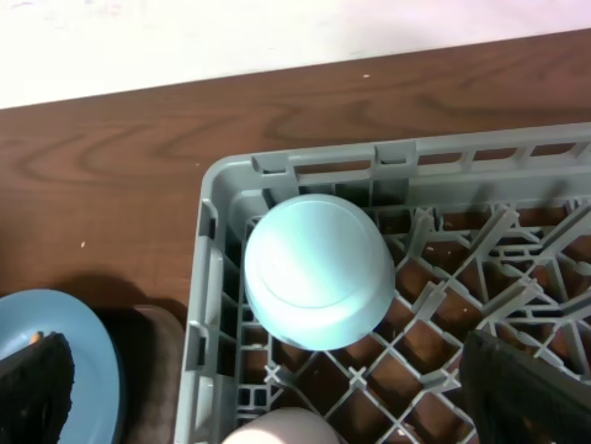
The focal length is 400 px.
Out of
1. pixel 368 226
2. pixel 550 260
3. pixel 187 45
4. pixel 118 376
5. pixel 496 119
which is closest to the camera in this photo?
pixel 368 226

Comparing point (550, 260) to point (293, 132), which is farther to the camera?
point (293, 132)

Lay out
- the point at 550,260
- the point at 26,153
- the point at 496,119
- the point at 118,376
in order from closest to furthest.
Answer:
the point at 118,376, the point at 550,260, the point at 496,119, the point at 26,153

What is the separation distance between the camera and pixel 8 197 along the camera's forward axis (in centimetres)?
46.8

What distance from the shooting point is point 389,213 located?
1.232ft

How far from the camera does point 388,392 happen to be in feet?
1.031

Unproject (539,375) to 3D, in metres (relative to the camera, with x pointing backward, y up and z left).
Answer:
(-0.076, -0.027, -0.044)

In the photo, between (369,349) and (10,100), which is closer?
(369,349)

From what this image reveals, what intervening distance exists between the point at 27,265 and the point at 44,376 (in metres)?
0.422

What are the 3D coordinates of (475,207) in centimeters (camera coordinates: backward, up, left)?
(-36.7, 1.3, -15.7)

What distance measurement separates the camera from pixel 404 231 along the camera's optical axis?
372 mm

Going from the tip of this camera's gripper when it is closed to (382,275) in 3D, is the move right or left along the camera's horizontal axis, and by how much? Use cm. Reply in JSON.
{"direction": "right", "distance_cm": 6.7}

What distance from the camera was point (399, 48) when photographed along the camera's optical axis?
18.50 inches

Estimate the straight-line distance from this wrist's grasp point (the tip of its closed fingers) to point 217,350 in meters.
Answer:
0.213

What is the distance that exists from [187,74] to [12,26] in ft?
0.662

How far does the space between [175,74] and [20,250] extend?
0.284 metres

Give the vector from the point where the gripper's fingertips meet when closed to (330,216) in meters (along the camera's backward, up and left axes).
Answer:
(-0.196, 0.038, -0.034)

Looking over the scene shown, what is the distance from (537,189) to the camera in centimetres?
34.5

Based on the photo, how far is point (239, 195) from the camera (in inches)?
13.71

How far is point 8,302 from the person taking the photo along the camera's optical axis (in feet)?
1.150

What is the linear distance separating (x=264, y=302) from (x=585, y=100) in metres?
0.378

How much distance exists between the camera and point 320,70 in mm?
483

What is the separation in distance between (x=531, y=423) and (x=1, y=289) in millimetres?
500

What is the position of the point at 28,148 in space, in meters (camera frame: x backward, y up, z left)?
(-0.500, 0.098, 0.356)

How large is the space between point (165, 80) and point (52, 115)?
0.171 metres

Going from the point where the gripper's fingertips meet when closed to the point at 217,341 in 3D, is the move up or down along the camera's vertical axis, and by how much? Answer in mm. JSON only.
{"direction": "down", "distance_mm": 54}

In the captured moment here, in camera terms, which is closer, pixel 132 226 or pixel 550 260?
pixel 550 260
